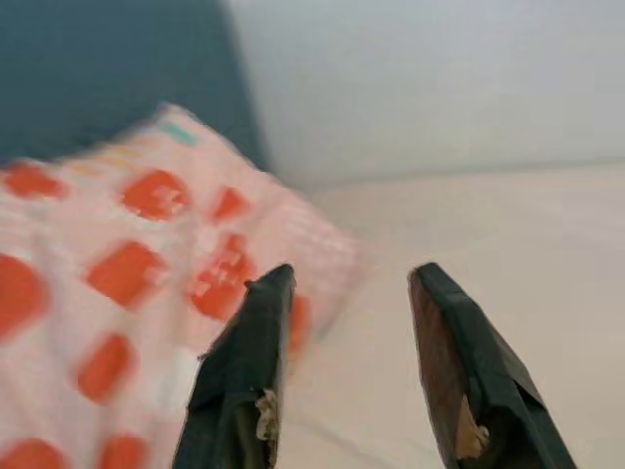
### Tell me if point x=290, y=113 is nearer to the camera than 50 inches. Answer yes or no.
yes

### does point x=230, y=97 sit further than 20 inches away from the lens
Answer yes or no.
yes

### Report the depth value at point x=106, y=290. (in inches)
About 12.2 inches.

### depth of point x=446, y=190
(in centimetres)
Its depth is about 76.4 centimetres.

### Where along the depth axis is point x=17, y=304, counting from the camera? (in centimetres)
Roughly 27.3 centimetres.

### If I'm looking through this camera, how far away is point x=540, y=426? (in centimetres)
Approximately 6.3 centimetres.

